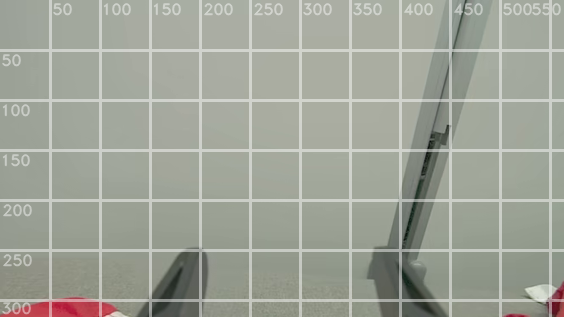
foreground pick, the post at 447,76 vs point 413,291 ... Point 413,291
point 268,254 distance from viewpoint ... 78.6 cm
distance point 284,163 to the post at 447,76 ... 30.7 cm
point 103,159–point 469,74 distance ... 63.0 cm
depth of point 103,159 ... 74.0 cm
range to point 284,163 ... 74.3 cm
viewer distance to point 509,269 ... 79.2 cm
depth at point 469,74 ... 70.3 cm
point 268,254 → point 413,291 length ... 72.0 cm
